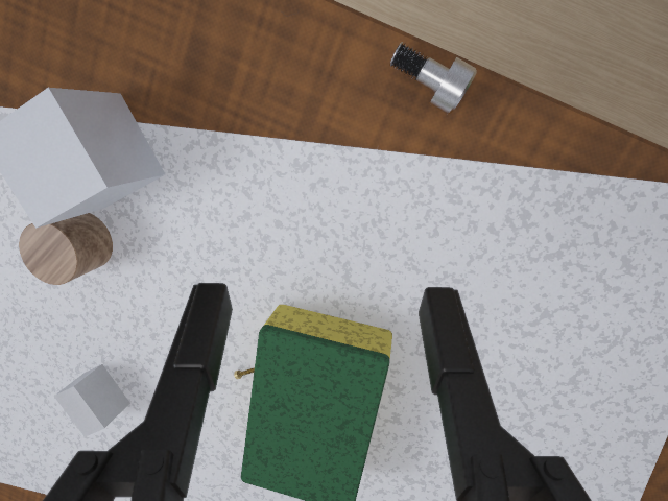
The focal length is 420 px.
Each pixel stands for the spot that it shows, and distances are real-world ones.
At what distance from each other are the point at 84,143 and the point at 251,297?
4.77 inches

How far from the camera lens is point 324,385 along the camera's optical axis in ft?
0.75

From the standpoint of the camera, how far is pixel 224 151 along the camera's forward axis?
237 mm

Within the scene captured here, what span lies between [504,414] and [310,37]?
239 millimetres

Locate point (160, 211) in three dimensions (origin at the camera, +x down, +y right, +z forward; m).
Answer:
(-0.024, -0.105, 0.255)

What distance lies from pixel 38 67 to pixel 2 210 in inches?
3.82

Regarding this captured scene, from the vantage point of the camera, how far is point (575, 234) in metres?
0.22

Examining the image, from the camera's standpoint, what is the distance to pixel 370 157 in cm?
22.3

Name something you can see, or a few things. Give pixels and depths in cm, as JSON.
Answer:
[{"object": "bolt", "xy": [435, 76], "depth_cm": 19.2}, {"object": "sponge", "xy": [313, 404], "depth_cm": 23.5}, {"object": "block", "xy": [73, 153], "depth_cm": 19.9}, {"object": "cylinder", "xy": [66, 248], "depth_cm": 23.9}]

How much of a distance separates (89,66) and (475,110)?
0.21 m

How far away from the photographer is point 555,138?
0.21 m

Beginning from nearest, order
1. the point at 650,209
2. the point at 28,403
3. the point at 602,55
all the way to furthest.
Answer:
the point at 650,209, the point at 28,403, the point at 602,55

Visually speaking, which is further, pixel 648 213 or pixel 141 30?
pixel 141 30

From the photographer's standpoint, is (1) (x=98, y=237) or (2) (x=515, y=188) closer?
(2) (x=515, y=188)

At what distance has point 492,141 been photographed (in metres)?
0.21

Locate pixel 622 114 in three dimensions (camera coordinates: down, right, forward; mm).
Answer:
(-239, 507, 743)

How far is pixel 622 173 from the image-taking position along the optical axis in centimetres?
20.5

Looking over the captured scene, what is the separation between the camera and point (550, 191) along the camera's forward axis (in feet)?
0.69
